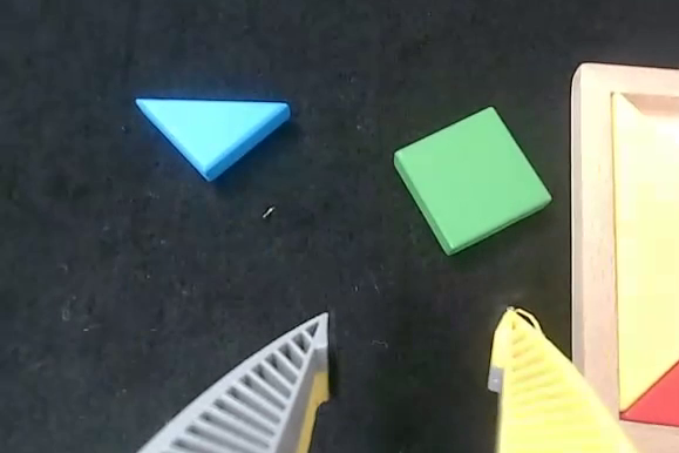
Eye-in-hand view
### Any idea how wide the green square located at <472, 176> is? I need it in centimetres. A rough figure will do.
Around 4 centimetres

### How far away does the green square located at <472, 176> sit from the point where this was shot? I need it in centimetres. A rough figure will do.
Around 16 centimetres

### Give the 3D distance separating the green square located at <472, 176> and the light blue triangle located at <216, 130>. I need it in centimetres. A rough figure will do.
Around 8 centimetres

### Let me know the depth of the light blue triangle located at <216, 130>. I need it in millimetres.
Around 164 millimetres

